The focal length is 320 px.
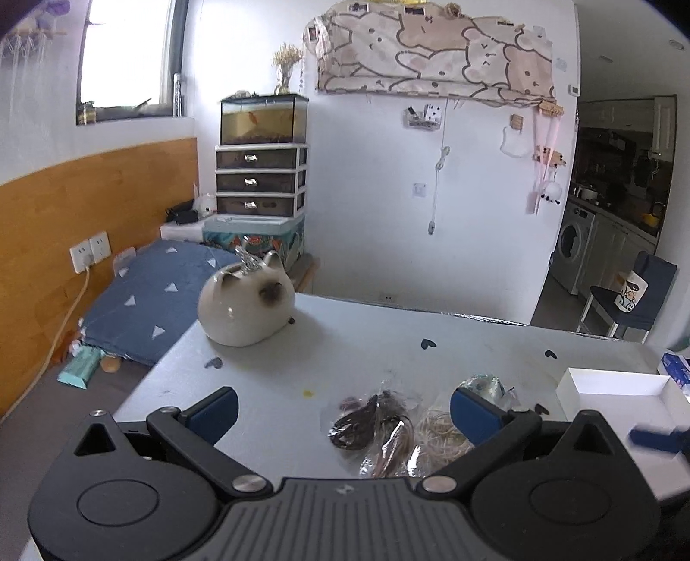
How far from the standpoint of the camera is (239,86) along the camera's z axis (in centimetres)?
108.7

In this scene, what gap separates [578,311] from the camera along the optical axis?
2296mm

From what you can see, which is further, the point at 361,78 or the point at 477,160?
the point at 477,160

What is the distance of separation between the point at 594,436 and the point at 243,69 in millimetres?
1561

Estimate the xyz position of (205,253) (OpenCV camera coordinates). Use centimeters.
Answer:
(-46.8, -20.7, 100.4)

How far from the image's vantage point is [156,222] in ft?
3.694

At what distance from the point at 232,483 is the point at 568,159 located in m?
1.562

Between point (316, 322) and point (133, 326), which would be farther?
point (133, 326)

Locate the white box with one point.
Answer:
(621,388)

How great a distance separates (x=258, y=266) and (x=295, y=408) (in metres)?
0.245

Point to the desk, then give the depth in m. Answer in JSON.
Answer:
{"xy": [366, 341], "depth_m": 0.553}

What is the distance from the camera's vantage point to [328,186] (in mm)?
1315

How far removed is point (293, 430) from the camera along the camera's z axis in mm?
380

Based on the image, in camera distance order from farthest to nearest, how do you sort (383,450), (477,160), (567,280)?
(567,280) > (477,160) > (383,450)

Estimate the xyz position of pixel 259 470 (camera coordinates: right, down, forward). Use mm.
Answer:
(-95, 174, 324)

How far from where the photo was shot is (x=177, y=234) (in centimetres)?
114.4

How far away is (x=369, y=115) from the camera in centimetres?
111.6

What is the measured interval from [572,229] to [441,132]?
2.343 metres

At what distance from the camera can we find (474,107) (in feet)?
3.331
